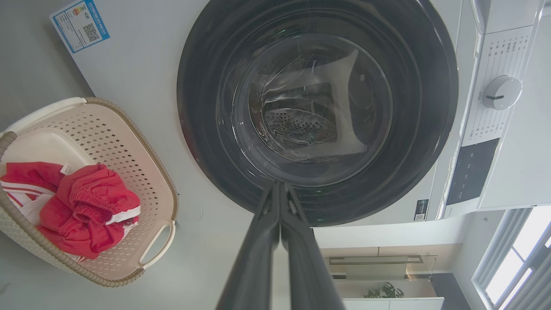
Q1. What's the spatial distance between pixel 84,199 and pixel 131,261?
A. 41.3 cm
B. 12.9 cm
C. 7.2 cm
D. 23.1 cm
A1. B

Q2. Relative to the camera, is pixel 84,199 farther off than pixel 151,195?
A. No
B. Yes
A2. A

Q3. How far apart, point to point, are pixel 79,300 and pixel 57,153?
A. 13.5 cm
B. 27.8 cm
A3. B

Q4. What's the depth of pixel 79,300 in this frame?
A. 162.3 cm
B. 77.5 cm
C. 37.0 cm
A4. C

